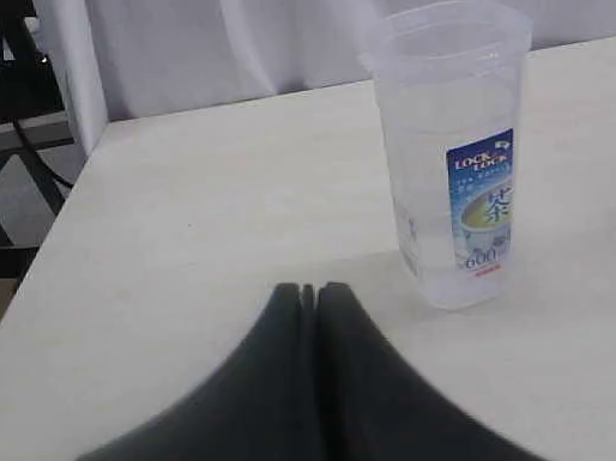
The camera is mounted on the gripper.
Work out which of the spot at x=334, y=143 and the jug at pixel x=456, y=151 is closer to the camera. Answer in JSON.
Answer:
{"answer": "jug at pixel x=456, y=151"}
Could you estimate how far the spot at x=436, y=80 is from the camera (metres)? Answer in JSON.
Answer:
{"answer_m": 0.270}
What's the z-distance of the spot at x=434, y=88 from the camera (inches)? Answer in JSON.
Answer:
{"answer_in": 10.7}
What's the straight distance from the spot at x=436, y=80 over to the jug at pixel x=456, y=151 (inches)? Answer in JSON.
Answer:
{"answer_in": 1.6}
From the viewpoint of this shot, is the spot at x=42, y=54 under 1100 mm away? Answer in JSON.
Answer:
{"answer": true}
